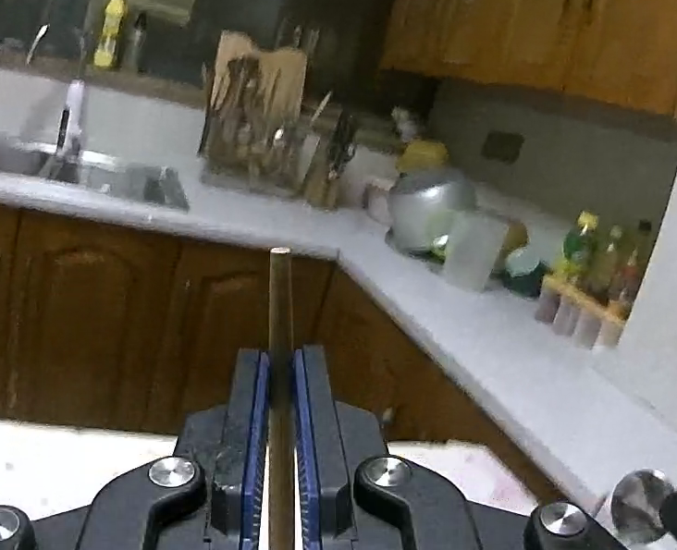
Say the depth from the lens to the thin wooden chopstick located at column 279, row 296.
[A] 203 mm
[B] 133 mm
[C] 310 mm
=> [B]
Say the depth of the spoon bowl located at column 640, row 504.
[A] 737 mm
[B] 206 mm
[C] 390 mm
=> [B]
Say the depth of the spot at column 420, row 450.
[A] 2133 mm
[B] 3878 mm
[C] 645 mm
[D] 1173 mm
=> [C]
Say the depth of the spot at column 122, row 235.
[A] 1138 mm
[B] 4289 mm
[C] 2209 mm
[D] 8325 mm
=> [A]
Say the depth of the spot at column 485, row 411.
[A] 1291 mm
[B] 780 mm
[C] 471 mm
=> [B]
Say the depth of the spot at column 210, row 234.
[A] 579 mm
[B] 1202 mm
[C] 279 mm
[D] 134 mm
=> [B]
